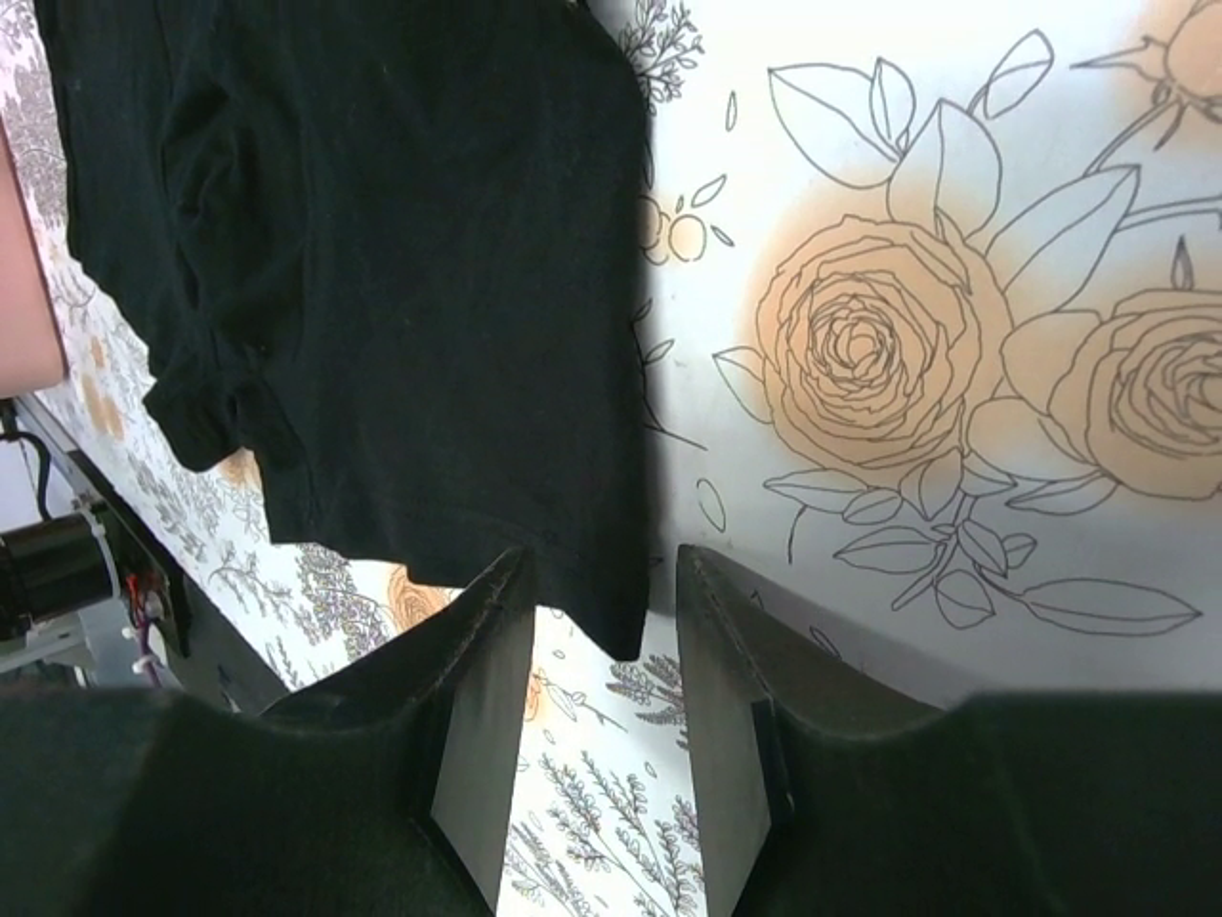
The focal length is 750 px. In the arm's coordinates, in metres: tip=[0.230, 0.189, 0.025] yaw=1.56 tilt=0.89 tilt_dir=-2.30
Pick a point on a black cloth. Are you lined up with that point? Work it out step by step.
Black cloth: pixel (354, 214)
Where the gripper would land if lowered vertically: (631, 550)
Gap right in the picture ≈ -0.091 m
Gap up in the picture ≈ 0.065 m
Picture right, in the arm's axes = (cos(yaw), sin(yaw)) = (cos(1.56), sin(1.56)) = (0.011, 1.000)
Picture up, in the arm's axes = (-sin(yaw), cos(yaw)) = (-1.000, 0.011)
Move = gap right × picture right + gap up × picture up = -0.091 × (0.011, 1.000) + 0.065 × (-1.000, 0.011) = (-0.066, -0.090) m
Target = tip + move = (0.230, 0.189) + (-0.066, -0.090) = (0.164, 0.099) m
Length of the move = √((-0.066)² + (-0.090)²) = 0.112 m
Lined up (within 0.02 m)? 0.112 ≥ 0.02, so no
